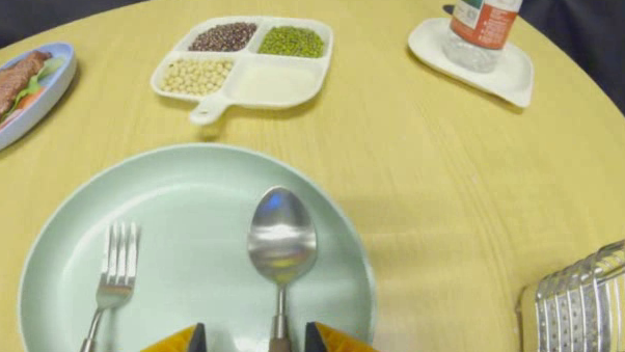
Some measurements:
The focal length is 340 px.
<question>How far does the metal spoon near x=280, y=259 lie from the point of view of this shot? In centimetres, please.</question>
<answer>17.7 centimetres</answer>
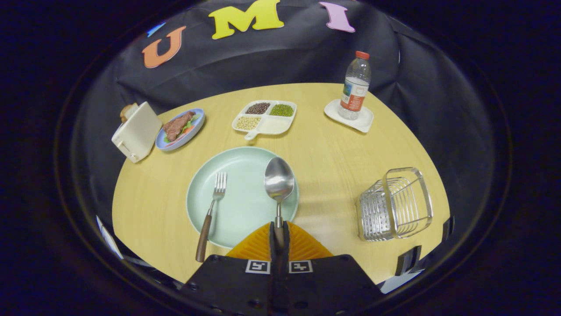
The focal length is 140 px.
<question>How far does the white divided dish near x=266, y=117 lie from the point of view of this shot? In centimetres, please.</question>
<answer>37.1 centimetres</answer>
